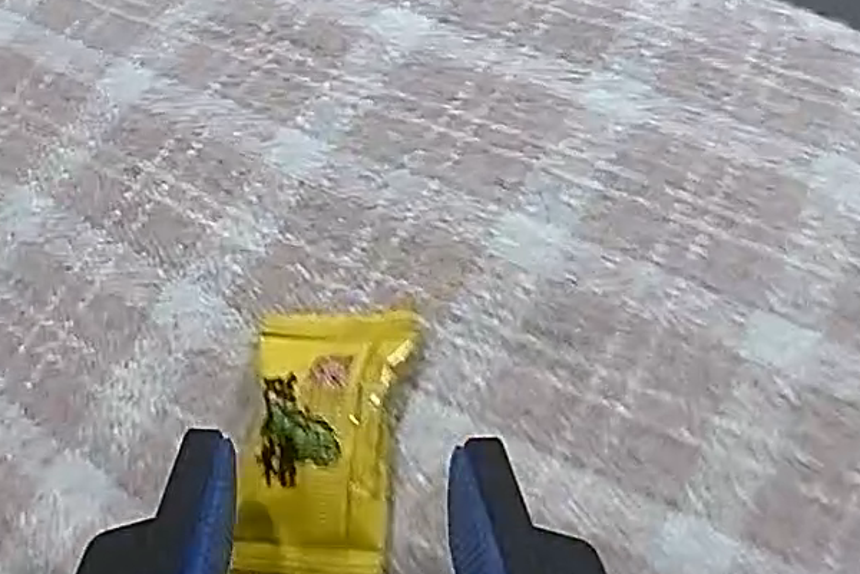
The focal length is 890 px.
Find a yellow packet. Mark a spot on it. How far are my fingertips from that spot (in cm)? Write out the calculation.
Where the fingertips would meet: at (339, 484), depth ~ 12.9 cm
Yellow packet: at (313, 480), depth ~ 13.1 cm
Forward = object depth - fingertip depth = 13.1 - 12.9 = 0.2 cm
Right of the fingertips ~ -0.4 cm
Down from the fingertips ~ 0.0 cm
Distance = sqrt(forward**2 + right**2 + down**2) = sqrt(0.2**2 + (-0.4)**2 + 0.0**2) = 0.4 cm
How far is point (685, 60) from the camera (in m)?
0.17
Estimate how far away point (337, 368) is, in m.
0.14
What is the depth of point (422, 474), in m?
0.14
